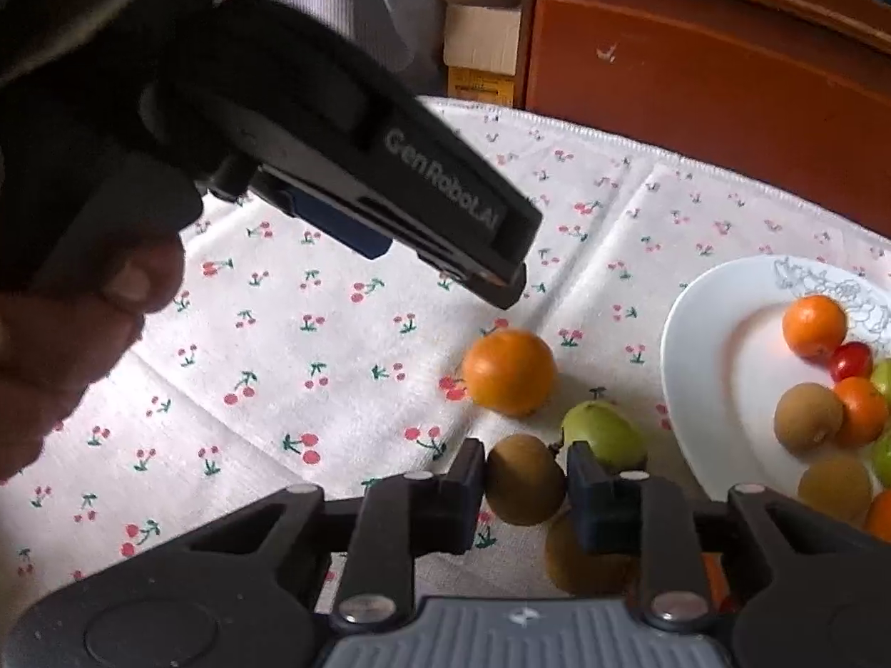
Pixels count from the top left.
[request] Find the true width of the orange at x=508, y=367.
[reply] The orange at x=508, y=367 measures 34 millimeters across.
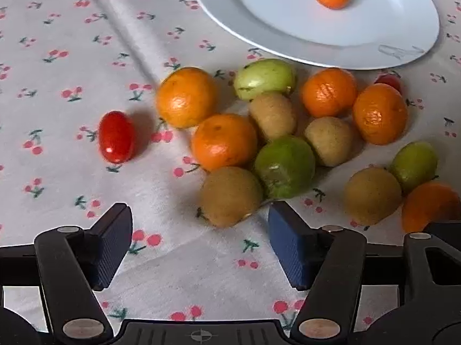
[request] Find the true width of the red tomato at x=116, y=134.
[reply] The red tomato at x=116, y=134 measures 19 millimeters across.
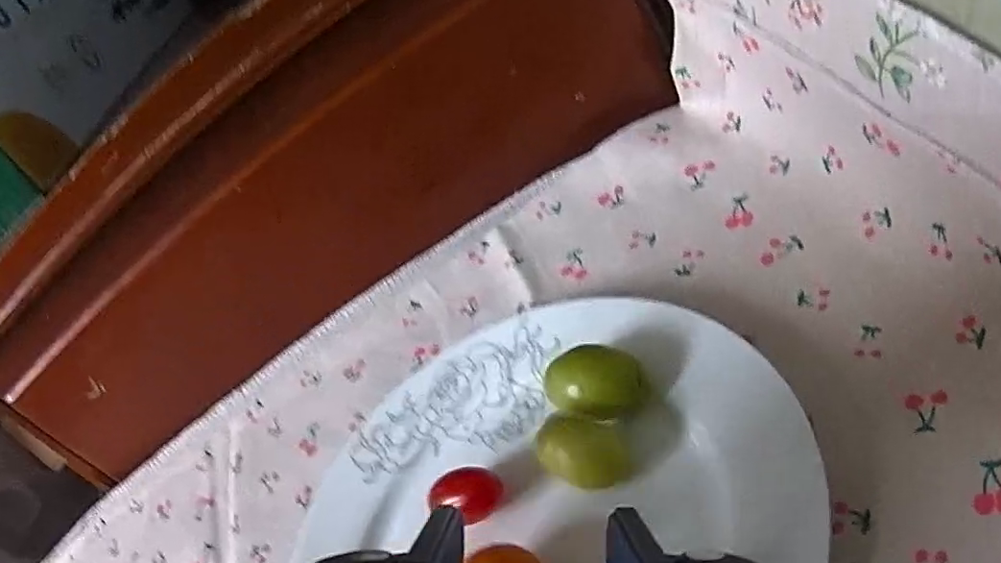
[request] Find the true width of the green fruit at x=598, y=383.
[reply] The green fruit at x=598, y=383 measures 25 millimeters across.
